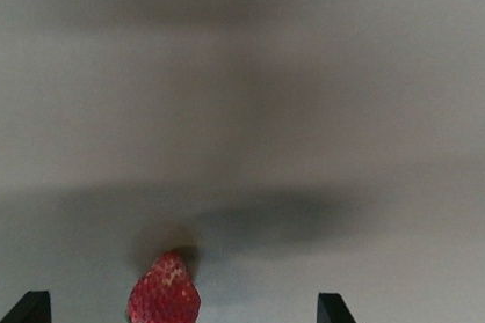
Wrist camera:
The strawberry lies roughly 1.5 centimeters from the fingertips.
